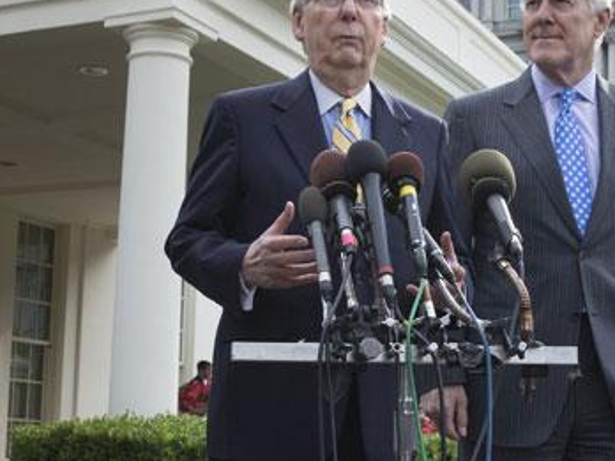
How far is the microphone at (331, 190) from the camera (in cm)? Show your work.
Edges: (324, 150), (346, 245)
Actual size across the line of sight ≈ 16.9 cm
Size in the image = √((346 - 324)² + (245 - 150)²) = 98 px
Focal length ≈ 1260 px
Depth = focal length · actual size / size in the image = 1260 · 16.9 / 98 = 217.3 cm
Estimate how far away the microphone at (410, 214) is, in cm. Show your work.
Edges: (410, 152), (419, 284)
Actual size across the line of sight ≈ 23.0 cm
Size in the image = √((419 - 410)² + (284 - 152)²) = 132 px
Depth = focal length · actual size / size in the image = 1260 · 23.0 / 132 = 219.5 cm
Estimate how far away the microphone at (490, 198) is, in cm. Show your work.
Edges: (488, 148), (514, 262)
Actual size across the line of sight ≈ 22.7 cm
Size in the image = √((514 - 488)² + (262 - 148)²) = 117 px
Depth = focal length · actual size / size in the image = 1260 · 22.7 / 117 = 244.5 cm
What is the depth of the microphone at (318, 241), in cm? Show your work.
Edges: (313, 186), (321, 292)
Actual size across the line of sight ≈ 18.3 cm
Size in the image = √((321 - 313)² + (292 - 186)²) = 106 px
Depth = focal length · actual size / size in the image = 1260 · 18.3 / 106 = 217.5 cm
